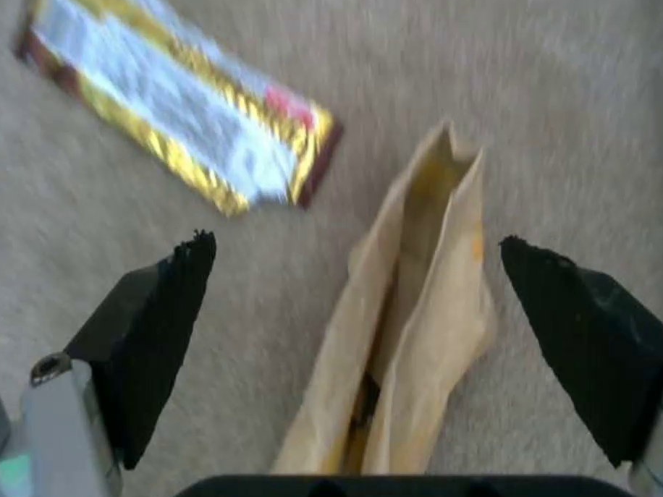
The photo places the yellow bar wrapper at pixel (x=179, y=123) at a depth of 0.221 metres.
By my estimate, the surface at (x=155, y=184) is 0.220 metres from the camera.
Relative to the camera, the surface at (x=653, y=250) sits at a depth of 0.215 metres.
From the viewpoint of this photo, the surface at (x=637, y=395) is 0.073 metres away.
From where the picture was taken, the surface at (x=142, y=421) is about 0.079 metres away.
